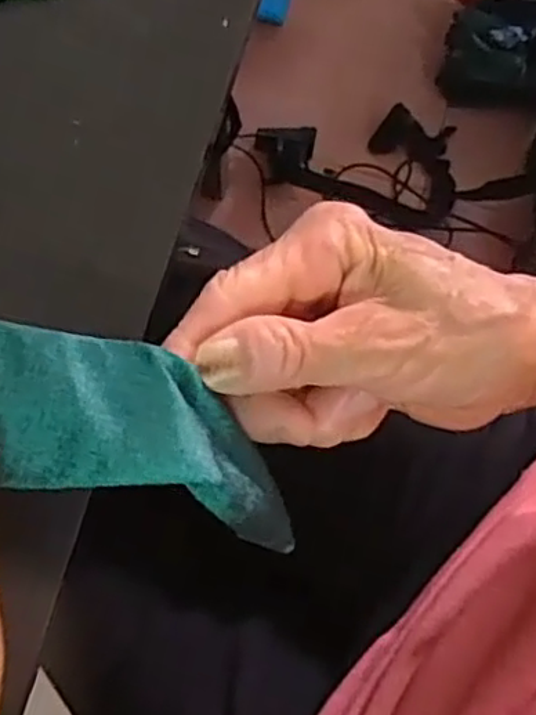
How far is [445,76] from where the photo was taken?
1053 millimetres

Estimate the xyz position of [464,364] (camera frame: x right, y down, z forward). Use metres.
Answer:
(0.057, 0.001, 0.245)

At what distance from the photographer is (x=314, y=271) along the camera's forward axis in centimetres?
25.1

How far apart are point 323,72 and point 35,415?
98.9 cm

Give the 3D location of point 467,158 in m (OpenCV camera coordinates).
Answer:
(0.255, -0.260, 1.055)

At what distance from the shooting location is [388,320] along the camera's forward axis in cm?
24.1

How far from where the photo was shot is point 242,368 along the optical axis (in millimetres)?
233

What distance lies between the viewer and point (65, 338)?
206 mm

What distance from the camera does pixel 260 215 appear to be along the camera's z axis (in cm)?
103.2

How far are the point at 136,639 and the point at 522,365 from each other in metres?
0.281

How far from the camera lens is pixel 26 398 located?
7.23 inches

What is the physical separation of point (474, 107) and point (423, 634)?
841 millimetres

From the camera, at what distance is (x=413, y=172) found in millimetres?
1066

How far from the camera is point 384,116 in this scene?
108.4cm

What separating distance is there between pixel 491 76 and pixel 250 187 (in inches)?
13.30

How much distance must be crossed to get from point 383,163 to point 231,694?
2.598 ft

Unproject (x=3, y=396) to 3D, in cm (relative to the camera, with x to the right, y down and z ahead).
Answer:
(-6.0, 0.8, 18.0)
